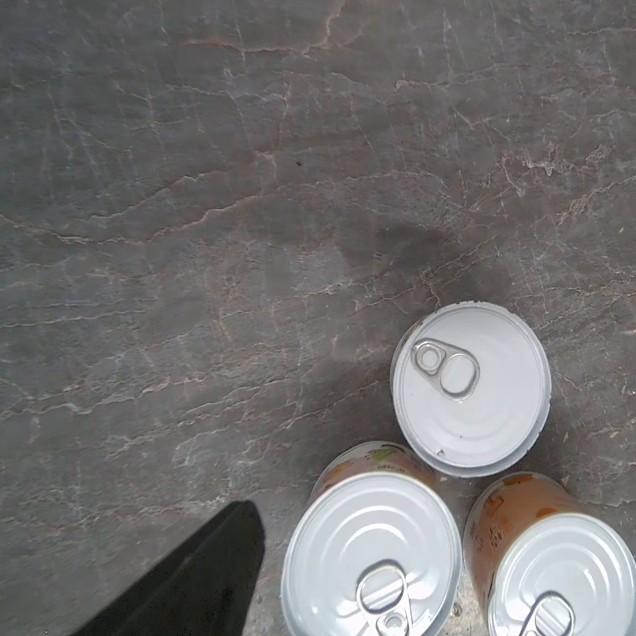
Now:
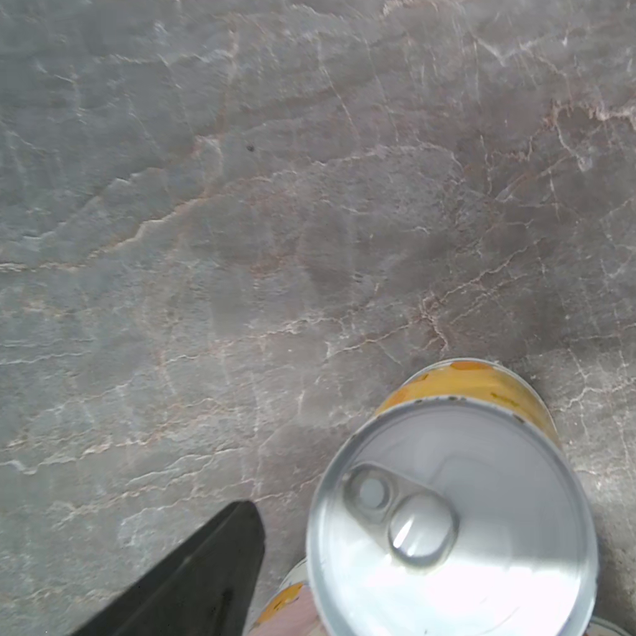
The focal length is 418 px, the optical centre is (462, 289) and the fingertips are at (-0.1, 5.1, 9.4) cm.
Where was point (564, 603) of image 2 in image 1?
[531, 416]
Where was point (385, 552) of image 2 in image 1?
[438, 391]
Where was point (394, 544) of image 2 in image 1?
[443, 386]
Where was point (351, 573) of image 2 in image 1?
[419, 405]
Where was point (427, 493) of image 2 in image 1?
[460, 356]
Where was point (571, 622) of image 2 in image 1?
[534, 428]
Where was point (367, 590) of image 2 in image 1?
[428, 415]
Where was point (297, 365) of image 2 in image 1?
[332, 316]
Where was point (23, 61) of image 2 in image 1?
[100, 79]
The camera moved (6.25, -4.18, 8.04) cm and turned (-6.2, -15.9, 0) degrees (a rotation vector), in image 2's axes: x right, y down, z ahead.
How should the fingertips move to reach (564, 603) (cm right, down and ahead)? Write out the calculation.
Same point in image 1: (531, 416)
Lens distortion: small
With the camera's turn undone = (531, 416) rotated by (6.2, 15.9, 0) degrees = (656, 377)
Parallax in y = 377 − 603 = -226 px
Pixels from centre = 377 − 289 = 88 px
Depth = (focal length × move down − pixels from centre × move ahead) ÷ parallax = (418 × (-4.18) − 88 × 8.04) ÷ (-226) = (-1747.24 − 707.52) ÷ (-226) = -2454.76 ÷ (-226) = 10.9 cm
Right of the camera ≈ 2.6 cm
Down from the camera ≈ 7.7 cm
From the fingertips = (right, down, depth) − fingertips = (2.6, 7.7, 10.9) − (-0.1, 5.1, 9.4) = (2.7, 2.6, 1.5) cm
Would the fingertips close on that exact spot? no
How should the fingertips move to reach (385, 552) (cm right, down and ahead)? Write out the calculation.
Same point in image 1: (438, 391)
Lens distortion: small
With the camera's turn undone = (438, 391) rotated by (6.2, 15.9, 0) degrees = (555, 346)
Parallax in y = 346 − 552 = -206 px
Pixels from centre = 346 − 289 = 57 px
Depth = (focal length × move down − pixels from centre × move ahead) ÷ parallax = (418 × (-4.18) − 57 × 8.04) ÷ (-206) = (-1747.24 − 458.28) ÷ (-206) = -2205.52 ÷ (-206) = 10.7 cm
Right of the camera ≈ -2.0 cm
Down from the camera ≈ 6.3 cm
From the fingertips = (right, down, depth) − fingertips = (-2.0, 6.3, 10.7) − (-0.1, 5.1, 9.4) = (-1.9, 1.2, 1.3) cm
Would the fingertips close on that exact spot? maybe
